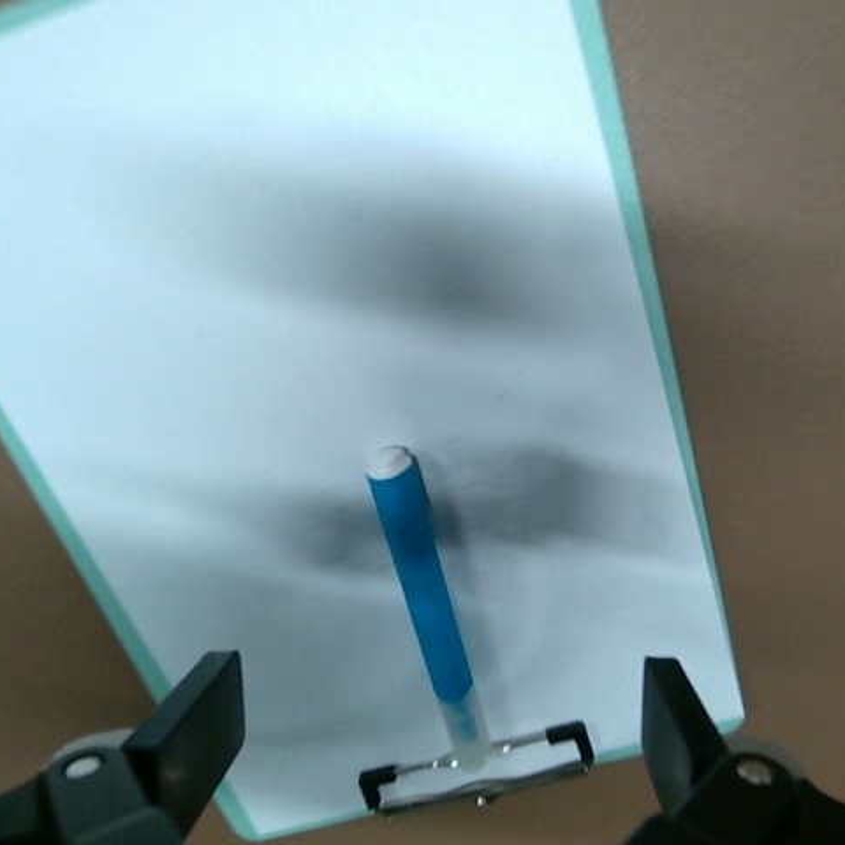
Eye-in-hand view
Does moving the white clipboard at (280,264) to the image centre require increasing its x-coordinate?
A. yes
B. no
A
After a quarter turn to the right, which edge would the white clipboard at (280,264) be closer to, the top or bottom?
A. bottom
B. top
B
